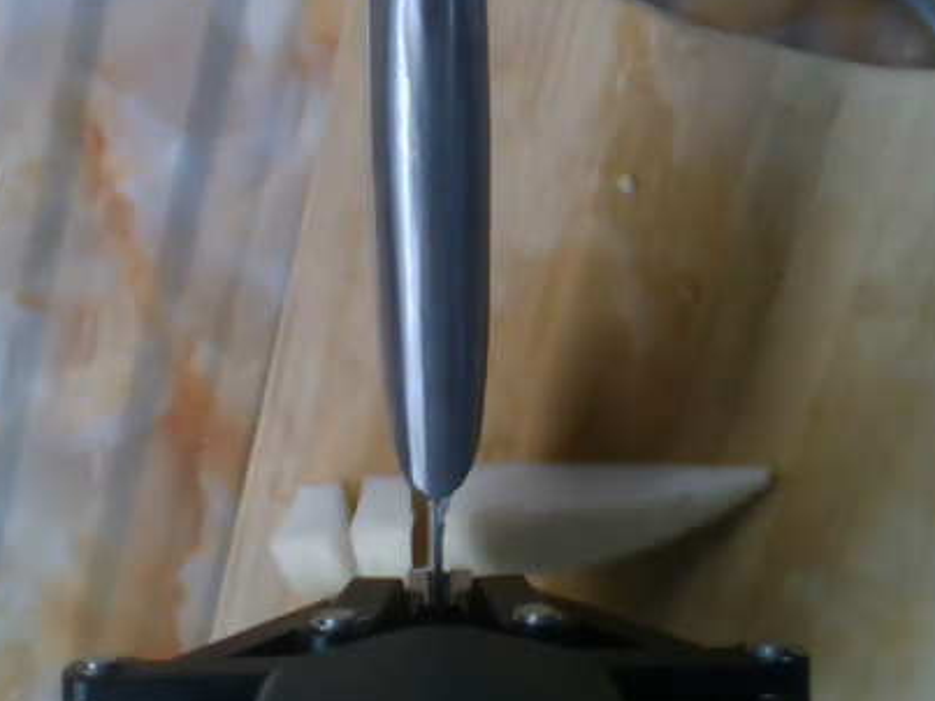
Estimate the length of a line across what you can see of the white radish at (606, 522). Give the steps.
Physical span ≈ 2.8 cm
Edges: (606, 465), (606, 560)
Span in the image = 560 − 465 = 95 px
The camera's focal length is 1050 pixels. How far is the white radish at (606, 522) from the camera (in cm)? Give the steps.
Distance = focal length × physical span / span in the image = 1050 × 2.8 / 95 = 30.9 cm
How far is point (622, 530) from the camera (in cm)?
30.4
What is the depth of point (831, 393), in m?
0.31
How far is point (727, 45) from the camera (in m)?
0.29
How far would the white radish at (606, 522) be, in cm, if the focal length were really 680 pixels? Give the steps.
Distance = focal length × physical span / span in the image = 680 × 2.8 / 95 = 20.0 cm
